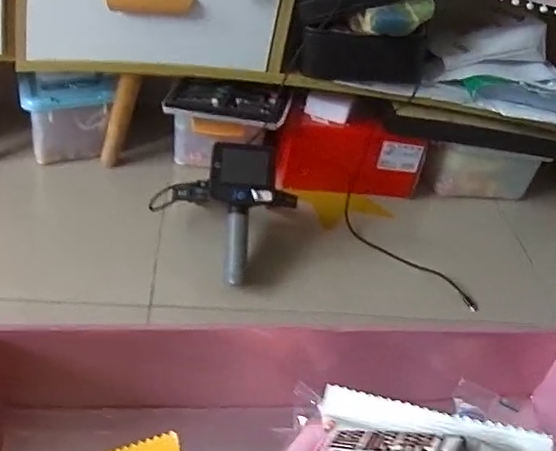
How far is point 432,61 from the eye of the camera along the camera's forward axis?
92.1 cm

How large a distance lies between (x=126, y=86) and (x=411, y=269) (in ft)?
1.70

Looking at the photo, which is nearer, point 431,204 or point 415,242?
point 415,242

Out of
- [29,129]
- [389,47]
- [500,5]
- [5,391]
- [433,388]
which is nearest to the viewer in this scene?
[5,391]

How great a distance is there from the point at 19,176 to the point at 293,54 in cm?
47.7

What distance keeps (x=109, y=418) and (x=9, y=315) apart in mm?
570

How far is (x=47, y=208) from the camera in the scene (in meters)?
0.89

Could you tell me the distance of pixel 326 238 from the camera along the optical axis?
36.07 inches

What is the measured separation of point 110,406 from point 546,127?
90.2cm

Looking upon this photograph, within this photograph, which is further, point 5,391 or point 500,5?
point 500,5

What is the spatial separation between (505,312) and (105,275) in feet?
1.88

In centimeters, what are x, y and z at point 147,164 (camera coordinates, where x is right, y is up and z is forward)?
(-22.0, 10.6, 100.8)

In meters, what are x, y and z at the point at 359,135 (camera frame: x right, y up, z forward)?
(0.126, 0.144, 0.958)

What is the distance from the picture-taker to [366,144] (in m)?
0.97

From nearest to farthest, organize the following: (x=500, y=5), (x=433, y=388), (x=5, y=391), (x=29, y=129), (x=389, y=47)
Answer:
(x=5, y=391) < (x=433, y=388) < (x=389, y=47) < (x=500, y=5) < (x=29, y=129)

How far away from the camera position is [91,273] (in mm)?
801

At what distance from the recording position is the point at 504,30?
36.58 inches

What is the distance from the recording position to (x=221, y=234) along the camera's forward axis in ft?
2.92

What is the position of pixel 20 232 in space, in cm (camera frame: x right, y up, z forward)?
(-38.0, 0.3, 84.2)

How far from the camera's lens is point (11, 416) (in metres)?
0.22

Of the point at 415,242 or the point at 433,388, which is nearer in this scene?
the point at 433,388

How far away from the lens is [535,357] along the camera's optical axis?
252 millimetres

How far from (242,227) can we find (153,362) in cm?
57.2
